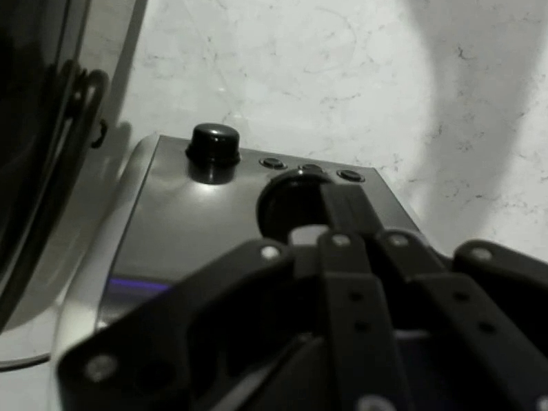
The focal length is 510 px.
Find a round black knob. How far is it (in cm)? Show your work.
Location: (213, 147)
Endpoints: (212, 123), (212, 166)
Apparent span = 166 - 123 = 43 px
True span ≈ 2.3 cm
Depth = focal length × true span / apparent span = 510 × 2.3 / 43 = 27.3 cm
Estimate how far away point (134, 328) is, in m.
0.09
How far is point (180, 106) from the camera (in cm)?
31.1
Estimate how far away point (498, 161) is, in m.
0.33
